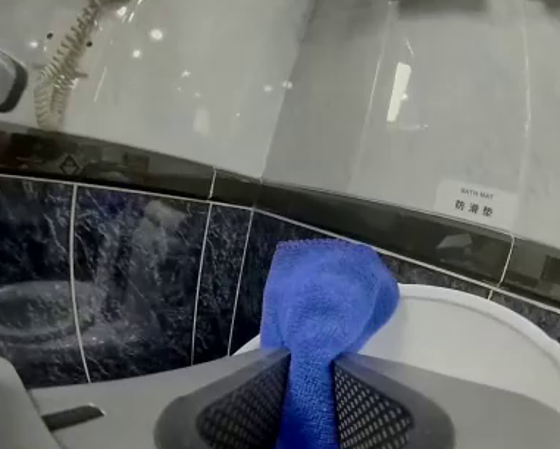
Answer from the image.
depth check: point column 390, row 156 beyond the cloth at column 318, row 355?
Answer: yes
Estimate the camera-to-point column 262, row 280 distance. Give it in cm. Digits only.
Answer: 46.7
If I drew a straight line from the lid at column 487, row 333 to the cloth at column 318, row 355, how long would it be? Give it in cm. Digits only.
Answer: 8.5
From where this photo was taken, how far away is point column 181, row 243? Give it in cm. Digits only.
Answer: 40.6
